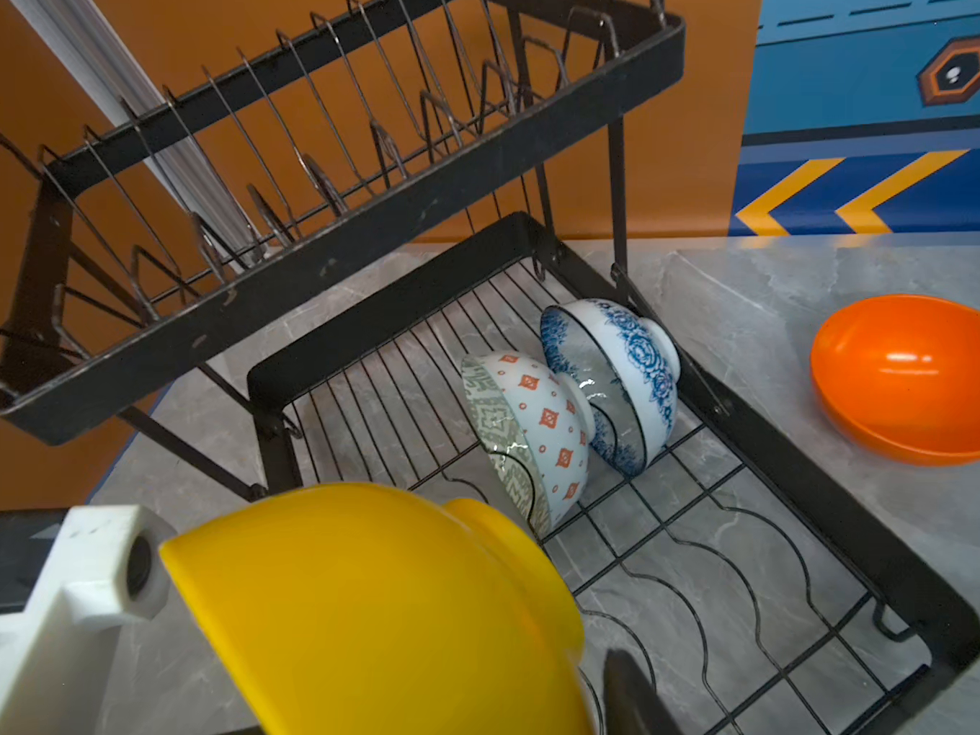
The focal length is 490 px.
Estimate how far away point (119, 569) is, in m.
0.15
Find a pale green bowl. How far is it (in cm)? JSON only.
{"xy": [526, 429], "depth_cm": 25.9}
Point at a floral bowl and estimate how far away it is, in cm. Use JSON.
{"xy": [625, 376], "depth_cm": 26.6}
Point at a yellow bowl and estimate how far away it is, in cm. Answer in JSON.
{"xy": [392, 653], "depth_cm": 7.4}
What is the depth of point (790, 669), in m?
0.25
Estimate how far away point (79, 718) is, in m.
0.15
